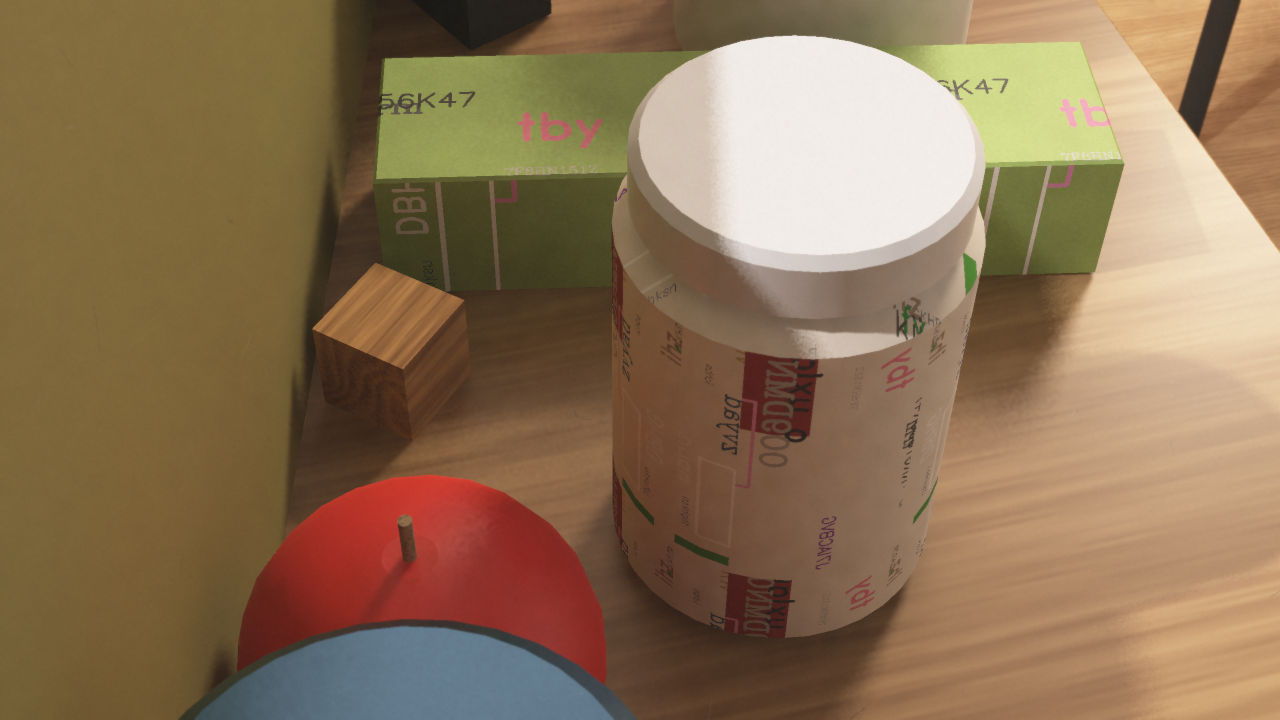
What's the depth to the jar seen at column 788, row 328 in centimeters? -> About 30.5 cm.
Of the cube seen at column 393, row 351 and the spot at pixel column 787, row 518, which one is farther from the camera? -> The cube seen at column 393, row 351.
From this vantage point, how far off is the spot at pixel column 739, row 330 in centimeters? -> About 30.6 cm.
